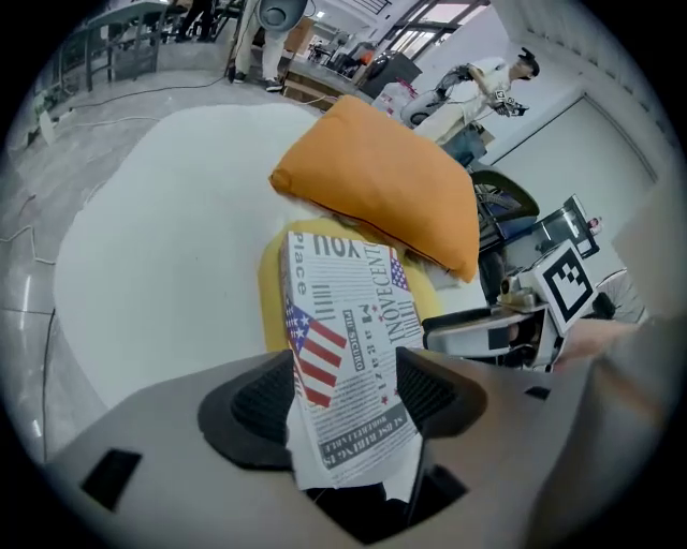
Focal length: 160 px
> What distance is the spot at (412, 234) from the camera at (centimeters)?
30.0 centimeters
> Let me know the depth of the spot at (456, 251). (in centimeters)
32.1 centimeters
> closer to camera: the spot at (207, 255) or the spot at (410, 197)?
the spot at (207, 255)
> Distance from camera to the spot at (444, 178): does it exceed 20 centimeters? Answer yes or no.
yes
> what is distance of the spot at (301, 212) to the camera
(in centimeters)
27.2 centimeters
> How much is the distance from the spot at (456, 251) to the spot at (207, 255) (centimeters)?
43.5 centimeters
> What is the depth value of the spot at (286, 176) (centimeters)?
24.6 centimeters
> Work out how far the spot at (410, 197) is from the spot at (444, 178). (in centimeters)
14.2 centimeters
